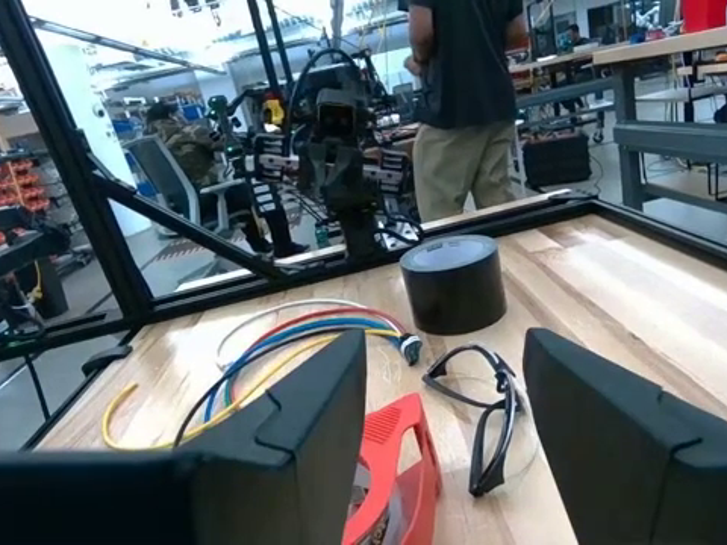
Moving straight along its axis, the tool tip reaches the level of the glossy grey tape roll after 356 mm.
I need to move sideways to line up with the glossy grey tape roll, and the move is 38 mm right.
